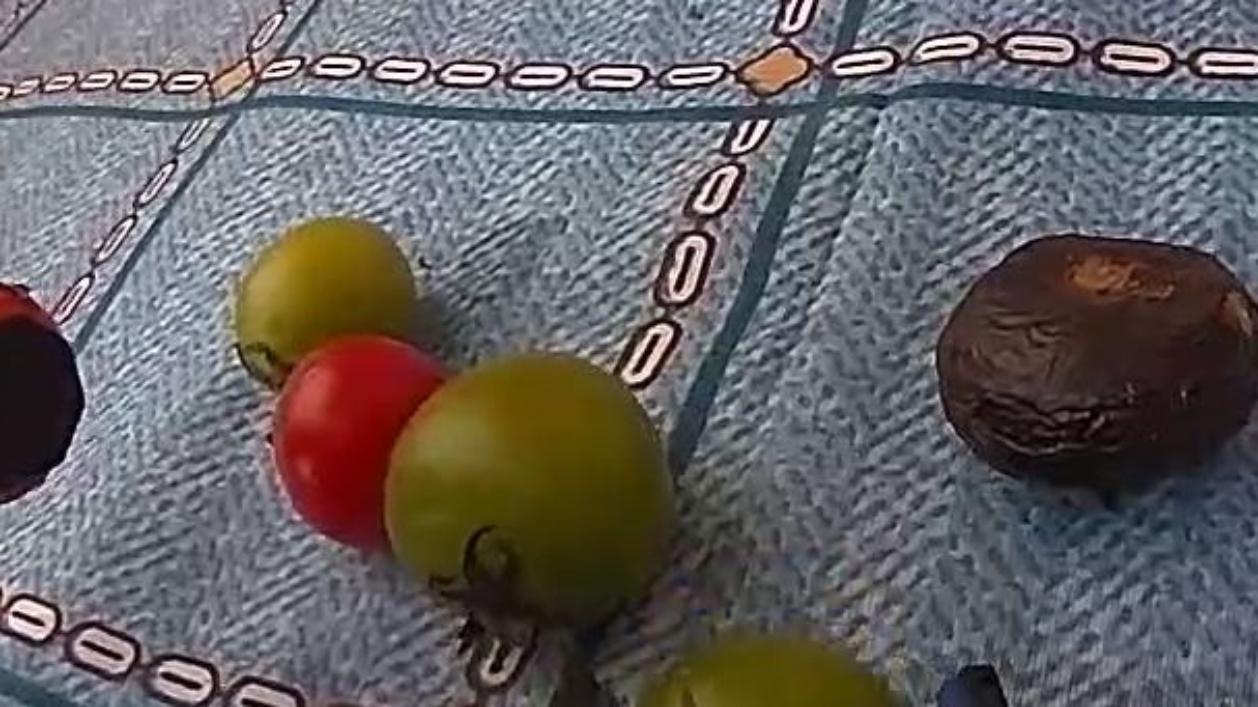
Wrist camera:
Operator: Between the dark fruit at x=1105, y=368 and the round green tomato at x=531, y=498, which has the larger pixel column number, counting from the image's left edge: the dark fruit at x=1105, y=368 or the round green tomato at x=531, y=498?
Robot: the dark fruit
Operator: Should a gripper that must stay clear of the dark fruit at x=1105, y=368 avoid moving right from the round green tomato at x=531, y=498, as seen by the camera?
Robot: yes
